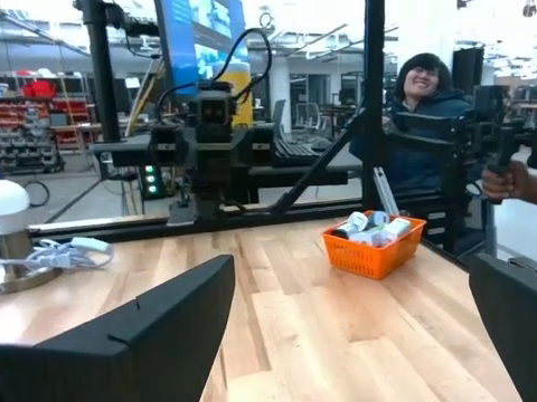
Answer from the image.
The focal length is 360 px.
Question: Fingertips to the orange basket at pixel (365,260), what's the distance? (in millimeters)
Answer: Around 423 mm.

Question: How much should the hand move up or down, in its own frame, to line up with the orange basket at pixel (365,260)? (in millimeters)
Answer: 201 mm down.

